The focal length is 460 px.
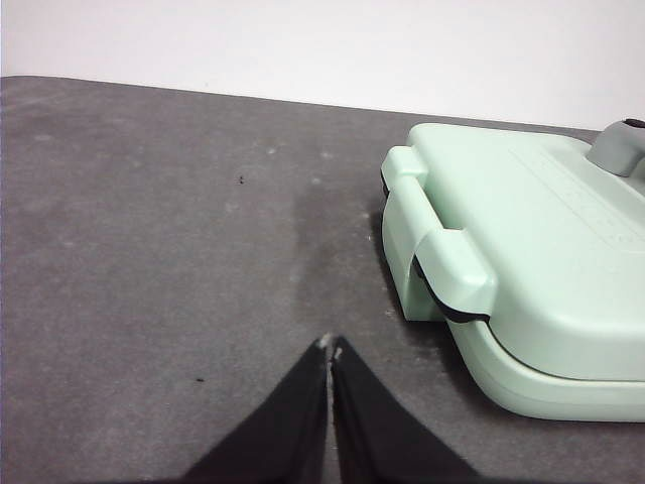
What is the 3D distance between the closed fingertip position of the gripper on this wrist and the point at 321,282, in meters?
0.208

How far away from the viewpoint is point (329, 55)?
2.152 feet

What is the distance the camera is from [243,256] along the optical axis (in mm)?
345

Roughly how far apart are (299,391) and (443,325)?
0.772ft

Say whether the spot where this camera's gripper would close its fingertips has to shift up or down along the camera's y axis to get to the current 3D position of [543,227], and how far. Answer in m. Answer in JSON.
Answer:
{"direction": "up", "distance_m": 0.038}

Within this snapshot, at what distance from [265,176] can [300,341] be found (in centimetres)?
22.5

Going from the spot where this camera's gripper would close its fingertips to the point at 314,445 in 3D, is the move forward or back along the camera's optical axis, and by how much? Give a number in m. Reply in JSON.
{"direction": "back", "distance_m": 0.029}

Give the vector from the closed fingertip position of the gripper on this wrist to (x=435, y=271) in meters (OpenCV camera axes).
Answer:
(0.055, -0.014, 0.120)

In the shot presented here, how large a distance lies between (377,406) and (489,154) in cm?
29.7

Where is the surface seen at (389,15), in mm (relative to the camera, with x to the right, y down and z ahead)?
(82, -312, 633)

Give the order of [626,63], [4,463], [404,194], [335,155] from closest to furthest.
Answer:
[4,463] → [404,194] → [335,155] → [626,63]

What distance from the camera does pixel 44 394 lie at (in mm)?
229

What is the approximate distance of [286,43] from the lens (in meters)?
0.642

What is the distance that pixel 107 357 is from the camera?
25.3cm

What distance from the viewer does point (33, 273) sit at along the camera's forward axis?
0.987 ft

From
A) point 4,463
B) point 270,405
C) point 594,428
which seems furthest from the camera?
point 594,428

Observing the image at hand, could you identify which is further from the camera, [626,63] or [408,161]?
[626,63]

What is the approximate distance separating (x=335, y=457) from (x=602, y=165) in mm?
285

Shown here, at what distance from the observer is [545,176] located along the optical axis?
31.7 centimetres

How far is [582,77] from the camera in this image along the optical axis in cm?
70.3

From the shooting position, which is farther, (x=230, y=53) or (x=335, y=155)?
(x=230, y=53)

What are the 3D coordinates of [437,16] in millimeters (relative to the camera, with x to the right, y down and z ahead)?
(149, -314, 639)

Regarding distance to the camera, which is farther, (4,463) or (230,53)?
(230,53)

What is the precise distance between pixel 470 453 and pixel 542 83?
641 millimetres

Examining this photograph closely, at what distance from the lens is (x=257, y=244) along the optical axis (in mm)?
361

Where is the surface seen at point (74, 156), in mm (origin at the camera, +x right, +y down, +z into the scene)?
(-247, -83, 444)

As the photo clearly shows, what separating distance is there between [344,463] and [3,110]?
0.594 meters
